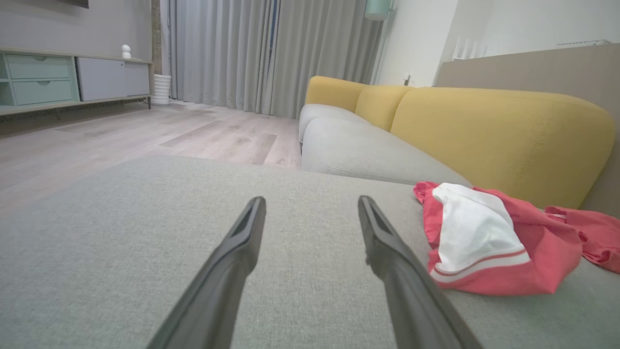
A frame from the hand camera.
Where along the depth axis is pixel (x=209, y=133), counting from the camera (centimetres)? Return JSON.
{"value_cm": 209.4}
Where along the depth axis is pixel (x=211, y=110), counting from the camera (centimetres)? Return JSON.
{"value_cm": 319.0}
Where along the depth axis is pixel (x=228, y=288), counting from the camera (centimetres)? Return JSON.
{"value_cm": 6.7}
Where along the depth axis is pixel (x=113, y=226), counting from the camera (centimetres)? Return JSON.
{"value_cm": 25.4}
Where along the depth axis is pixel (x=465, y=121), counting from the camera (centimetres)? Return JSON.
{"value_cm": 95.4}
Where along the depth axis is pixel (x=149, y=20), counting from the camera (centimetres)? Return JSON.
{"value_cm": 273.6}
